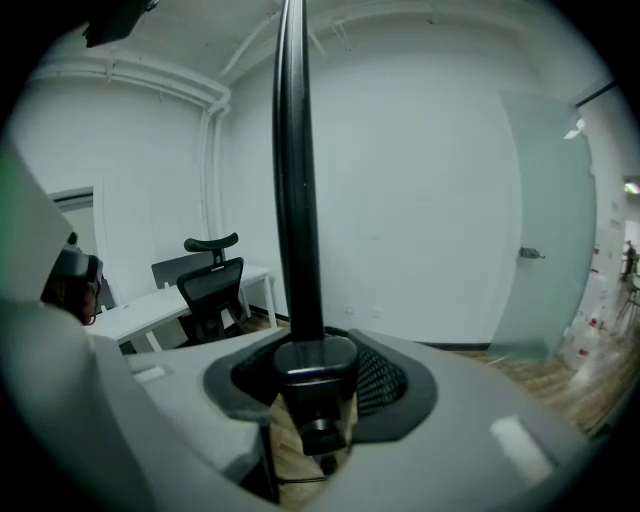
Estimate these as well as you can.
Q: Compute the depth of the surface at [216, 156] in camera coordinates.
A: About 1.50 m.
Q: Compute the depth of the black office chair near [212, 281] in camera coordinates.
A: About 0.89 m.
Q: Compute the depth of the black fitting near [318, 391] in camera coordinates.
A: About 0.07 m.
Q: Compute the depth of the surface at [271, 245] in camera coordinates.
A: About 1.66 m.
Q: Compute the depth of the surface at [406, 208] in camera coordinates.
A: About 1.14 m.
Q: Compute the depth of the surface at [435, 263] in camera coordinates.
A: About 1.12 m.
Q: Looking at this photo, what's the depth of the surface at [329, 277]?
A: About 1.56 m.
